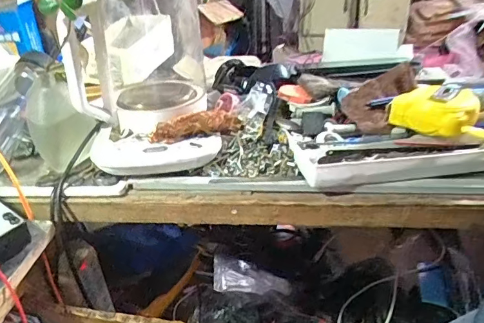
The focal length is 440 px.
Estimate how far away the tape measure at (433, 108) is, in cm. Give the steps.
Opposite edges: (387, 105), (479, 116)
Physical size ≈ 10.7 cm
Size in pixels = √((479 − 387)² + (116 − 105)²) = 93 px
Depth = focal length × physical size / size in pixels = 440 × 10.7 / 93 = 50.6 cm
